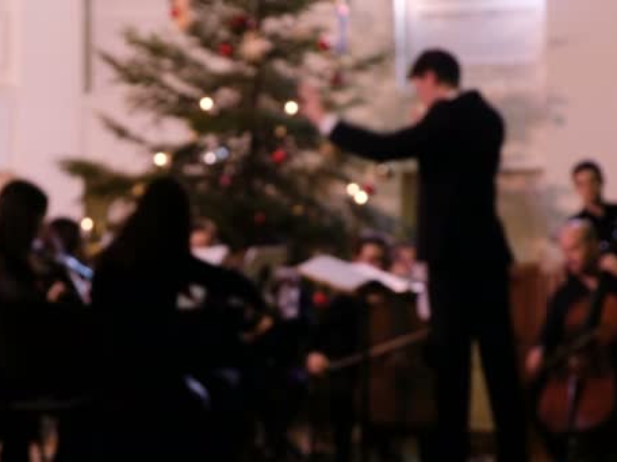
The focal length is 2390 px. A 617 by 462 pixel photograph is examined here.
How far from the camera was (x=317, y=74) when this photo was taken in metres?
12.4

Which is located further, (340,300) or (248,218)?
(248,218)

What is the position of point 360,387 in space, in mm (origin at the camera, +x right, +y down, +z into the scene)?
(216, 648, 9907)

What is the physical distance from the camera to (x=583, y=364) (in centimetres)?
887

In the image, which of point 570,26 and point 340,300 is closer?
point 340,300

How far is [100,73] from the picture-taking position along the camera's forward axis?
14682 millimetres

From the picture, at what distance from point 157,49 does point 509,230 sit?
8.19 feet

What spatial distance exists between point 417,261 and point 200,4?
170 inches

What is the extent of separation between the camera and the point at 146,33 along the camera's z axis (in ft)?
47.0

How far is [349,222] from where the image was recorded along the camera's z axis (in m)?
12.6

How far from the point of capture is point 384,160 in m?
8.08

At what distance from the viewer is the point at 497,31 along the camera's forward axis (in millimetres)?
13559

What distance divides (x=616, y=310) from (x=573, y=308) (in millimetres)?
344

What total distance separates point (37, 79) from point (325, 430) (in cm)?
400

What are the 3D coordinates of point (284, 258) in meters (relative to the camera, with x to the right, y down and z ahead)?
(-0.09, 0.10, 8.80)

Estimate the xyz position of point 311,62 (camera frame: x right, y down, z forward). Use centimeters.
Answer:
(2, -97, 1372)

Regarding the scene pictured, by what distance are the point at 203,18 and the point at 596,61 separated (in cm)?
222

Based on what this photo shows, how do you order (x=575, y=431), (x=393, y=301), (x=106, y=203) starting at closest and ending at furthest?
(x=575, y=431) → (x=393, y=301) → (x=106, y=203)

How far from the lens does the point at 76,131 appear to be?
14580mm

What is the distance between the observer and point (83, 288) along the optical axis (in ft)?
29.3

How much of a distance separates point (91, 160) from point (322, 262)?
517 cm

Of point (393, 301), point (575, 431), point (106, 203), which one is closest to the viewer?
point (575, 431)

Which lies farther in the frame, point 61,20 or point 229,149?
point 61,20
